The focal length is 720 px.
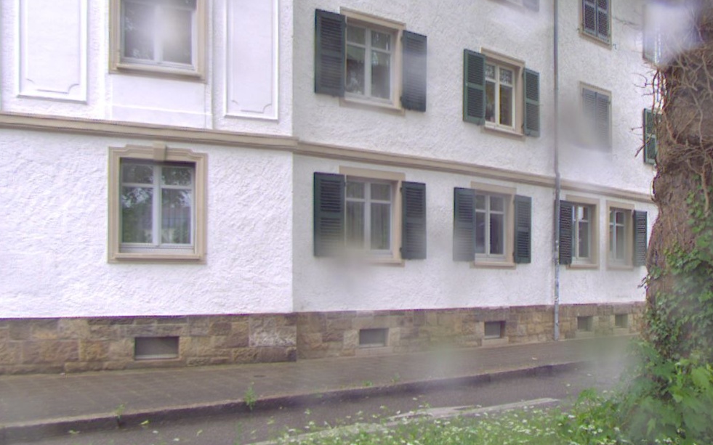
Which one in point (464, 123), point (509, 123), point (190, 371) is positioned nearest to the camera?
point (190, 371)

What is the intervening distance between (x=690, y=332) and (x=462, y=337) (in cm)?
1077

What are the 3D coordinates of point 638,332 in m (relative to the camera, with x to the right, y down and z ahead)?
(1.97, 0.74, 4.83)

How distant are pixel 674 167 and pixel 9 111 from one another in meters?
10.1

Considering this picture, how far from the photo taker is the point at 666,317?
4.69 metres

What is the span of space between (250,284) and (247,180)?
5.73 feet

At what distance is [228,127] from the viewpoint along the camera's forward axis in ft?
42.0

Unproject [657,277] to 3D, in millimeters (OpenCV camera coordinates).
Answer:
(2077, 362, 4795)

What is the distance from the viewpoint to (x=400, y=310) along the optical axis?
1431cm

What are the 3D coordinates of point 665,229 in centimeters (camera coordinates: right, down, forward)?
(216, 4, 486)

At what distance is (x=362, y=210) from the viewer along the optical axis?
48.4ft

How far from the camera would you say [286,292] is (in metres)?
12.9

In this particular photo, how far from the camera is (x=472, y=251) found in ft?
51.0

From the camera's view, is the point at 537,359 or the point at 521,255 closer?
the point at 537,359

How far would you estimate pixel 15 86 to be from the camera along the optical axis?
1180cm

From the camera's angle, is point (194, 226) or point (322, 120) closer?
point (194, 226)

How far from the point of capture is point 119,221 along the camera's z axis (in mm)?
12225

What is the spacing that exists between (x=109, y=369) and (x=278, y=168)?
426 cm

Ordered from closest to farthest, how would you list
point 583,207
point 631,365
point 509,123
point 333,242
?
1. point 631,365
2. point 333,242
3. point 509,123
4. point 583,207

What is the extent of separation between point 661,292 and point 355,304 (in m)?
9.40

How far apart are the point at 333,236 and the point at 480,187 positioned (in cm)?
401

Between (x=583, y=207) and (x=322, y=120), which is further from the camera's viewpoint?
(x=583, y=207)

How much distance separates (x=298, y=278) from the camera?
43.8ft
